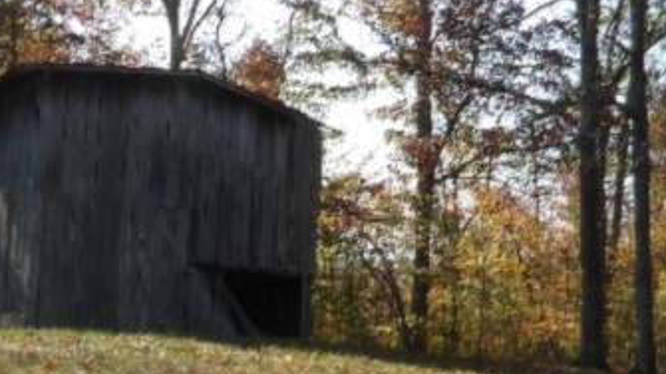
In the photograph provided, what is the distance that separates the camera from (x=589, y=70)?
25.0 metres

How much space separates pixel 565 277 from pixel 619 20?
12.2 metres

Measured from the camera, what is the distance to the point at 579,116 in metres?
26.3

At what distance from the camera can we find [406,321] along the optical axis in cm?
3331

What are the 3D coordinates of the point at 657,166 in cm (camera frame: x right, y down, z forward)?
(1079, -67, 3373)

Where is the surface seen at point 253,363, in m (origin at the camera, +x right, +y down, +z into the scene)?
(-1.39, 3.07, 17.01)

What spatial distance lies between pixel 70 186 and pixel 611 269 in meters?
22.0

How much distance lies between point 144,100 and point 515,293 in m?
19.0

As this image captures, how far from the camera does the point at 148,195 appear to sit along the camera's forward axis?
2294cm

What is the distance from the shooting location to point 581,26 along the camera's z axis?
25.3m

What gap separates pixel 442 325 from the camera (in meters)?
35.7

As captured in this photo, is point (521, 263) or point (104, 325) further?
point (521, 263)

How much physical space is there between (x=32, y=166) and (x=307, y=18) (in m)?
12.6

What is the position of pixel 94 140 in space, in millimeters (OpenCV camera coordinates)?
(-5562, -1089, 22855)

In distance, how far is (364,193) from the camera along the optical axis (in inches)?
1407

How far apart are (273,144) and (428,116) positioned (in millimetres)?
8792

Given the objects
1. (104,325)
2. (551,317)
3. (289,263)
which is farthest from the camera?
(551,317)

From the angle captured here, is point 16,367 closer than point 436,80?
Yes

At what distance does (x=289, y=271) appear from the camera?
26152mm

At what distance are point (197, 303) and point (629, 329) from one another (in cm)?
2065

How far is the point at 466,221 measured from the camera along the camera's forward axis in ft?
125

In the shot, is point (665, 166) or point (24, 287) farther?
point (665, 166)

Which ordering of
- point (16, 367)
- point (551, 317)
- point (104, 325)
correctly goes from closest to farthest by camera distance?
point (16, 367), point (104, 325), point (551, 317)
